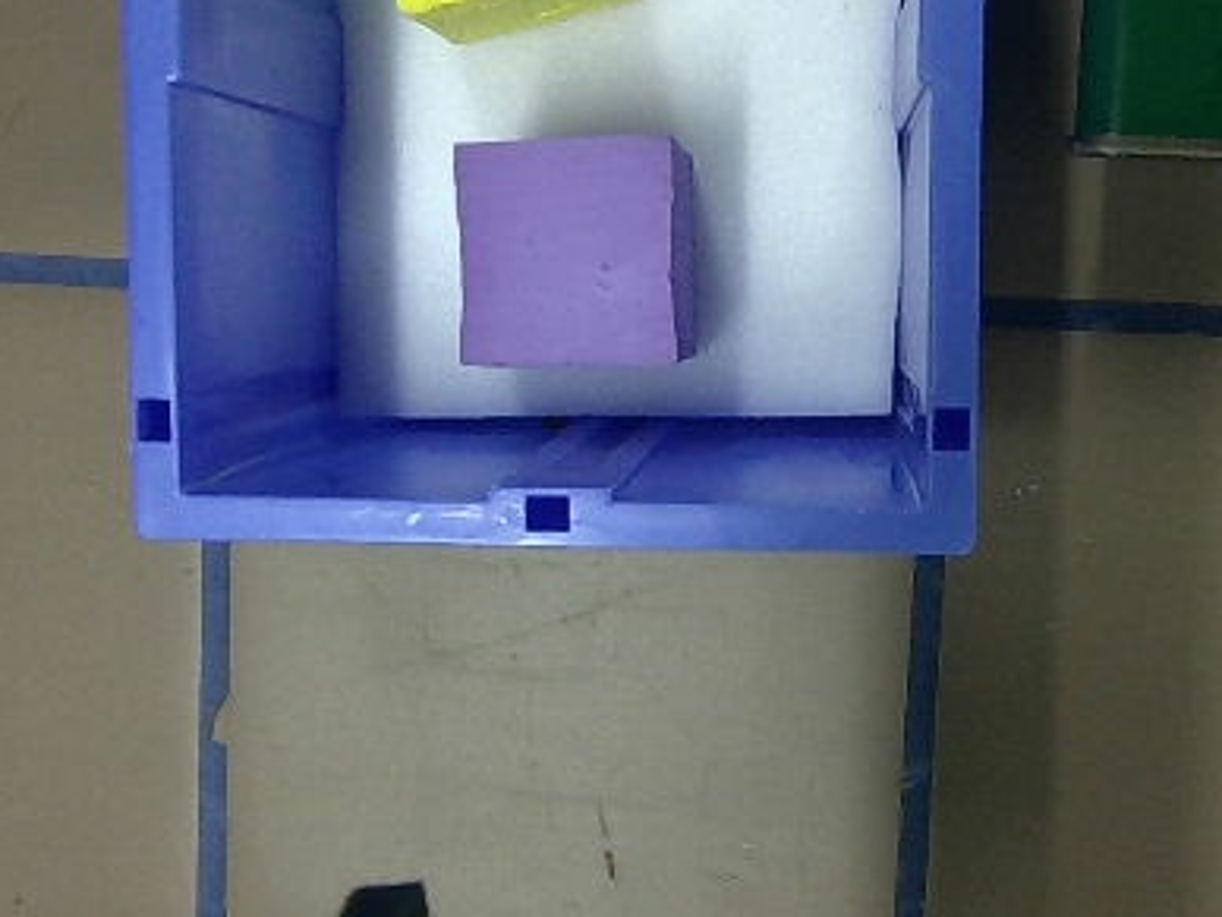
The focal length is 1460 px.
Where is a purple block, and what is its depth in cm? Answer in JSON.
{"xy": [577, 228], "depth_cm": 38.6}
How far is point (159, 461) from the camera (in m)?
0.35
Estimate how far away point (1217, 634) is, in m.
0.48
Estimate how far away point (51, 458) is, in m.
0.49
